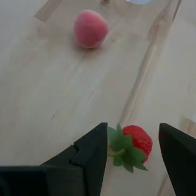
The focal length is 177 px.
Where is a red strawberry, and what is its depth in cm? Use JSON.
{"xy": [138, 142], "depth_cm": 12.4}
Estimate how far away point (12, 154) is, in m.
0.13
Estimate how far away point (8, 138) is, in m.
0.13
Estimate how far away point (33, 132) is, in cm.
13.4
